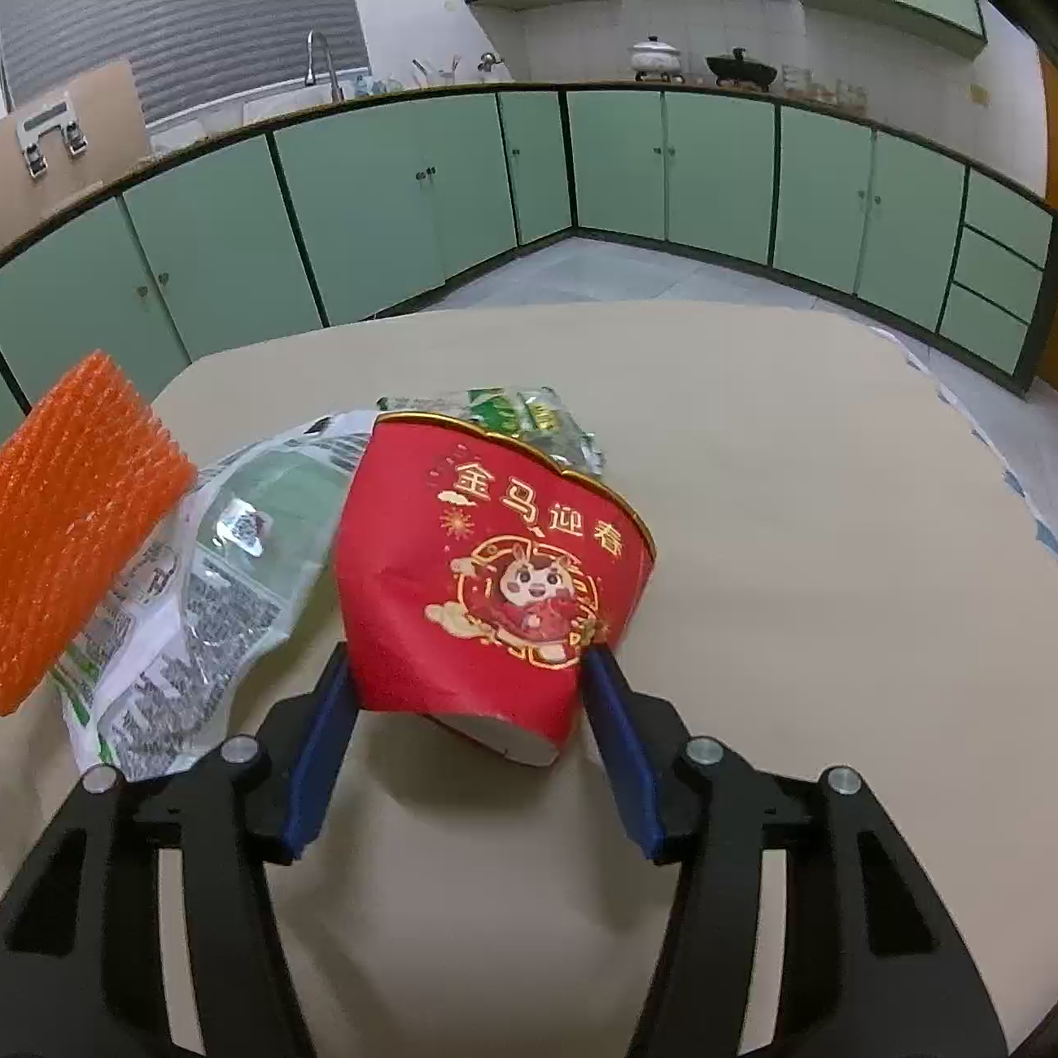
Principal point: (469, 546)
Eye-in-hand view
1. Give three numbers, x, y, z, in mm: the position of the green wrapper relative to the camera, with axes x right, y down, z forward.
(21, -48, 192)
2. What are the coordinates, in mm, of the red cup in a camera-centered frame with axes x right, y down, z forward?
(3, 12, 112)
